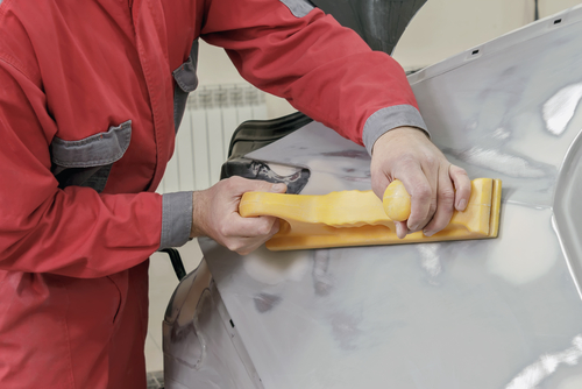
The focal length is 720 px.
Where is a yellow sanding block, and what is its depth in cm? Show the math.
Location: (367, 218)
Endpoints: (243, 216), (497, 213)
Apparent size = sqrt((497 - 243)^2 + (216 - 213)^2) = 254 px
Real size ≈ 38.0 cm
Depth = focal length * real size / apparent size = 720 * 38.0 / 254 = 107.7 cm
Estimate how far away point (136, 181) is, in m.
1.27
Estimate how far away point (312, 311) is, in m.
1.07
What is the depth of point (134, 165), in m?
1.25
